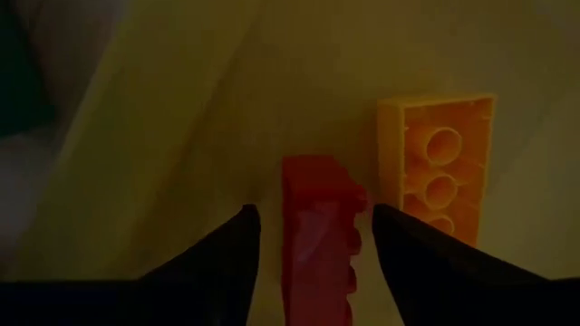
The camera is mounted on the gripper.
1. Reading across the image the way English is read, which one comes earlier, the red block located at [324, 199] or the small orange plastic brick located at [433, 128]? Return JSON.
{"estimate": "the red block"}
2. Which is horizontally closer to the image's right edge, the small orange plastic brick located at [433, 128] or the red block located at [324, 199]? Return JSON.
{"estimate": "the small orange plastic brick"}
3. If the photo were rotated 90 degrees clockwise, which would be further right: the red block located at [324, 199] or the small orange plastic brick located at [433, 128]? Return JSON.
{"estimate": "the small orange plastic brick"}
